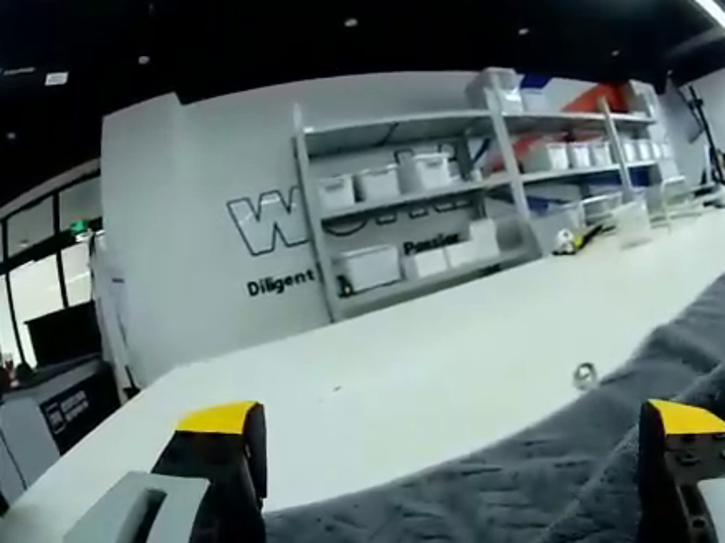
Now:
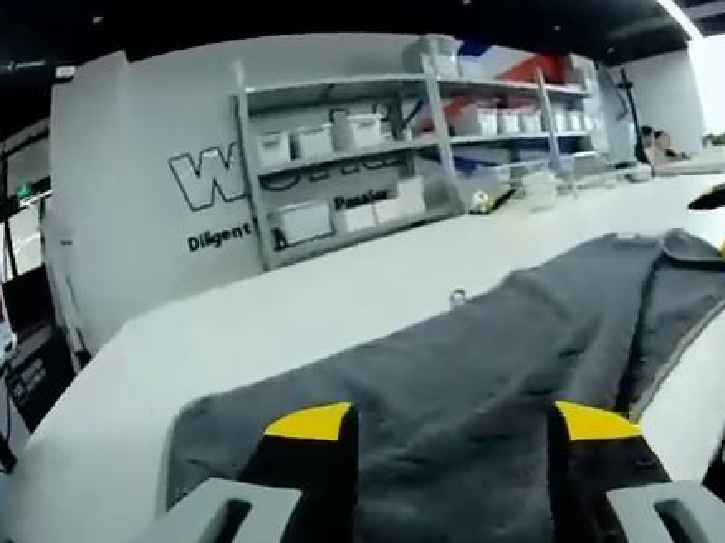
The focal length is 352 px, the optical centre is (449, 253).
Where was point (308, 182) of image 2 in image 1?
[375, 227]
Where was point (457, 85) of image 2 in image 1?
[524, 119]
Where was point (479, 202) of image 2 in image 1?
[563, 242]
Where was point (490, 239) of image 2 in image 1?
[593, 283]
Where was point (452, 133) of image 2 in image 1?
[522, 171]
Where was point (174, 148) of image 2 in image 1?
[232, 191]
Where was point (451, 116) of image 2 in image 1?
[520, 153]
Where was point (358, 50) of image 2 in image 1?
[418, 89]
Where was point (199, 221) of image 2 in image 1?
[259, 265]
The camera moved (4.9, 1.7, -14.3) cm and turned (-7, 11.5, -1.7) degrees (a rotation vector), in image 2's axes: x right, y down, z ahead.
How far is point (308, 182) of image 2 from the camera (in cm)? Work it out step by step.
Match in image 1: (375, 227)
Lens distortion: too large to triangulate
Depth ~ 269.8 cm
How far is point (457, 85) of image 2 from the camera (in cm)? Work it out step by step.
Match in image 1: (524, 119)
Lens distortion: too large to triangulate
Depth ~ 295.2 cm
